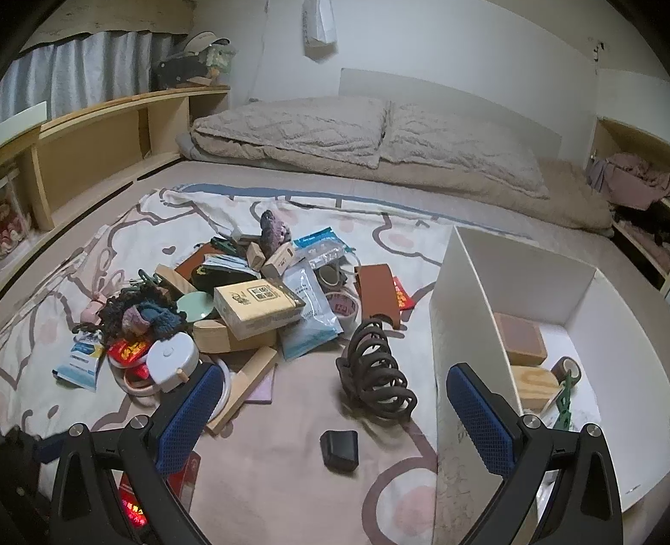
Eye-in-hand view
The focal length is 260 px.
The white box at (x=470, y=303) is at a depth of 7 inches.
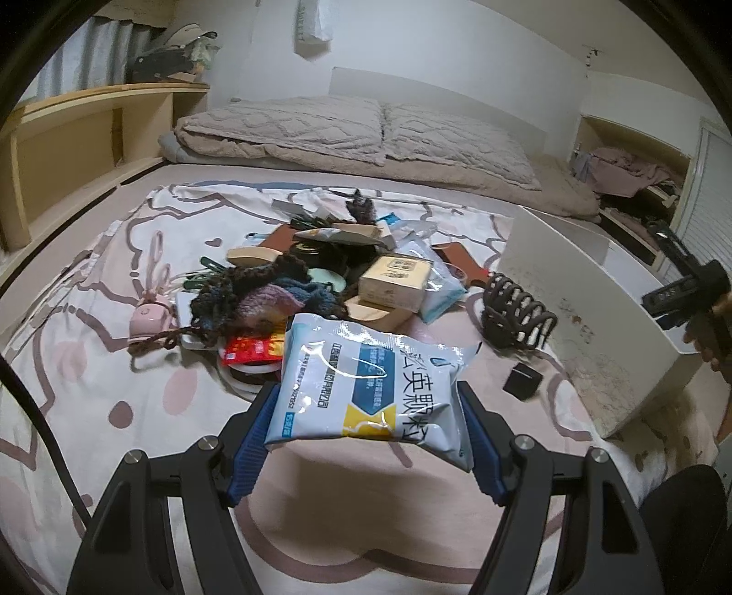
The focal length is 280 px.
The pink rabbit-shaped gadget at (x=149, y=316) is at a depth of 7 inches.
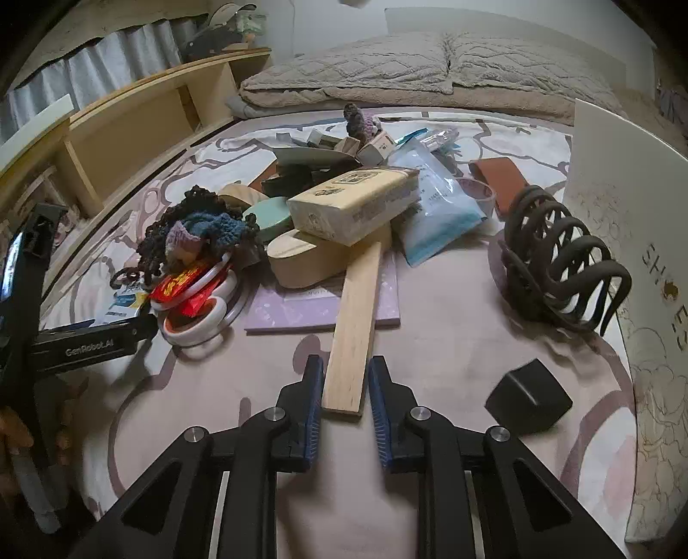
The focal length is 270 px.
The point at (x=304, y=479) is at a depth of 4 inches.
